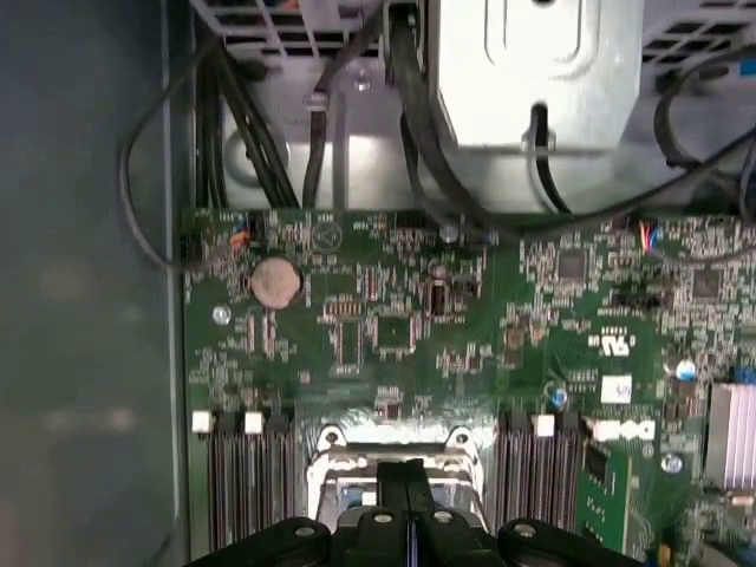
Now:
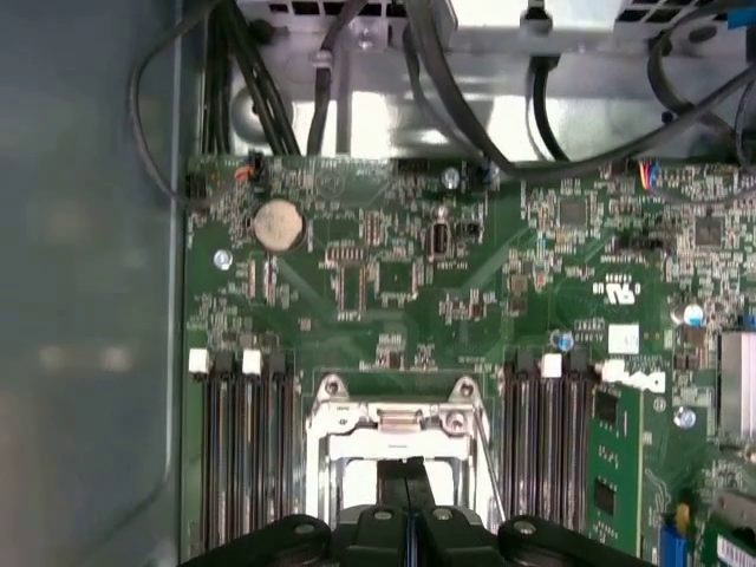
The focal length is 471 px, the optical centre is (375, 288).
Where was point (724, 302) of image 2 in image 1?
[717, 354]
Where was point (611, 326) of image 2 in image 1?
[604, 377]
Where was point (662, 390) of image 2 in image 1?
[651, 437]
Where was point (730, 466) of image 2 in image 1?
[712, 506]
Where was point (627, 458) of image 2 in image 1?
[613, 515]
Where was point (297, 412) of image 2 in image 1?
[299, 464]
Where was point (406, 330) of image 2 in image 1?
[404, 382]
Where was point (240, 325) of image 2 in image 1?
[241, 378]
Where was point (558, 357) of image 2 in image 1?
[551, 417]
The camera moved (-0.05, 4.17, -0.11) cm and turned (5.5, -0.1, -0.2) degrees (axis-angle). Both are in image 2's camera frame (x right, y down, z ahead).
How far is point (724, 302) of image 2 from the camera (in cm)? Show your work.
Match in image 1: (717, 354)
Lens distortion: small
With the camera's turn undone = (717, 354) rotated by (-5.5, 0.1, 0.2) degrees = (724, 402)
Shift in y = 402 - 302 = 100 px
Pixels from centre = 402 - 288 = 114 px
Depth = (focal length · move down - pixels from centre · move ahead) / shift = (471 · 4.17 - 114 · (-0.11)) / 100 = (1964.07 - (-12.54)) / 100 = 1976.61 / 100 = 19.8 cm
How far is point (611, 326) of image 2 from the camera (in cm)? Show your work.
Match in image 1: (604, 377)
Lens distortion: small
With the camera's turn undone = (604, 377) rotated by (-5.5, 0.1, 0.2) degrees = (610, 426)
Shift in y = 426 - 326 = 100 px
Pixels from centre = 426 - 288 = 138 px
Depth = (focal length · move down - pixels from centre · move ahead) / shift = (471 · 4.17 - 138 · (-0.11)) / 100 = (1964.07 - (-15.18)) / 100 = 1979.25 / 100 = 19.8 cm
